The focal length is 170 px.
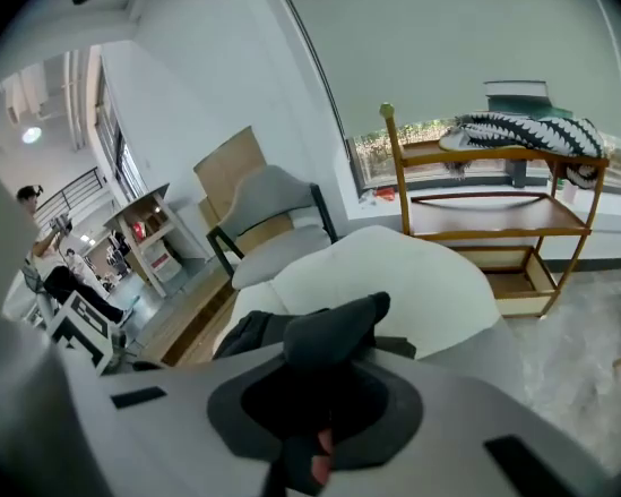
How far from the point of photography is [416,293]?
38.2 cm

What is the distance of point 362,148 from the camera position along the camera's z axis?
0.87 metres

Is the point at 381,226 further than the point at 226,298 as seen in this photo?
No

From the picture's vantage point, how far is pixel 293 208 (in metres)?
0.89

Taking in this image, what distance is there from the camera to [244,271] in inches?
26.45

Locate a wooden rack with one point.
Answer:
[483, 198]

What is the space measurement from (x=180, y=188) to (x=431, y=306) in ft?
6.38

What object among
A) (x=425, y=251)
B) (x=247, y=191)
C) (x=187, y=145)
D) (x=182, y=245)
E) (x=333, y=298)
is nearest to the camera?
(x=425, y=251)

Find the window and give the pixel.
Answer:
[372, 155]

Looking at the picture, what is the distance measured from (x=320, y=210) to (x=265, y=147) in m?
0.49

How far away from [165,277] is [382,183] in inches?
82.13

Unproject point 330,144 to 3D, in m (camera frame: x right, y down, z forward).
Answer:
(0.088, -0.474, 0.709)

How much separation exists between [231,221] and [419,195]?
979mm

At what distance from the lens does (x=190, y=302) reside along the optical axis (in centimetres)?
109.5

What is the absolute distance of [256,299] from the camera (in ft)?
1.90

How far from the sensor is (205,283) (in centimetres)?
126.1

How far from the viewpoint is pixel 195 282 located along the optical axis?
1.25 metres

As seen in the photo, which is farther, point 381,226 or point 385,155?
point 385,155

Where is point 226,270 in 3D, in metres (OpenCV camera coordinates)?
(-0.357, 0.088, 0.683)
